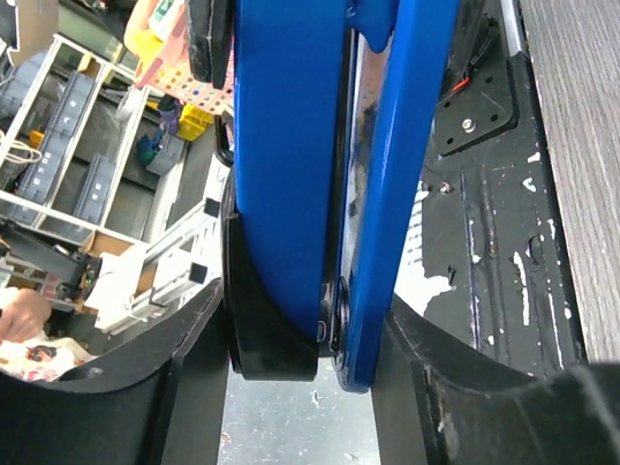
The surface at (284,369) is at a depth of 5.1 in.
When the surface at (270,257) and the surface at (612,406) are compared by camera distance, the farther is the surface at (270,257).
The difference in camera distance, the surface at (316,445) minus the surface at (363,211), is 11.0 in.
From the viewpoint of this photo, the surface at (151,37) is 31.5 in away.
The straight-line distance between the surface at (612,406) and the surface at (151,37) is 35.4 in.
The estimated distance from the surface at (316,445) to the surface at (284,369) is 11.2 in.
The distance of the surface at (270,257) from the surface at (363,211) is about 1.1 in.
